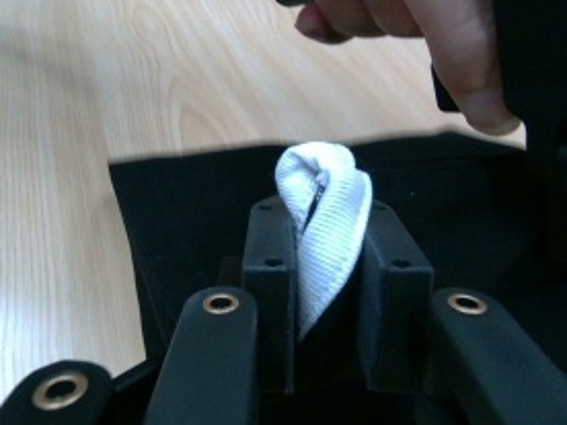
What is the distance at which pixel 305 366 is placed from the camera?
3.46 inches

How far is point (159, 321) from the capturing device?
16.3 cm

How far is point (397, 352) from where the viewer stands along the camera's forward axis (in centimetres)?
7.9

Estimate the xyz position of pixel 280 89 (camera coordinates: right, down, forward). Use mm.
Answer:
(-2, -80, 286)

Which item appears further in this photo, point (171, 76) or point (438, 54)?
point (171, 76)

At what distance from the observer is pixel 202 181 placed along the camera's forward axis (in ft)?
0.70

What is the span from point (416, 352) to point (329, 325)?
1.8 cm

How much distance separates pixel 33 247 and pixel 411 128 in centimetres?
22.2

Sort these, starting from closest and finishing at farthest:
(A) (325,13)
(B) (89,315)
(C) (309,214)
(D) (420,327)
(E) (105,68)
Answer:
(D) (420,327) < (C) (309,214) < (A) (325,13) < (B) (89,315) < (E) (105,68)

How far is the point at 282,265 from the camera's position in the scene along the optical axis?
7.6cm

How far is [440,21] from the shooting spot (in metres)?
0.10

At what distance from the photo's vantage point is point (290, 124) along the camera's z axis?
26.4cm

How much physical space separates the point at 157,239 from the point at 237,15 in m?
0.23

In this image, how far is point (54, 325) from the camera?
0.524ft

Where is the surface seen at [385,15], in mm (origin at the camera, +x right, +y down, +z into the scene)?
(28, -54, 121)

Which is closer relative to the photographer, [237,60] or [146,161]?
[146,161]

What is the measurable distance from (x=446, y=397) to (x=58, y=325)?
14.1 cm

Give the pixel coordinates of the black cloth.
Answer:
[181, 204]
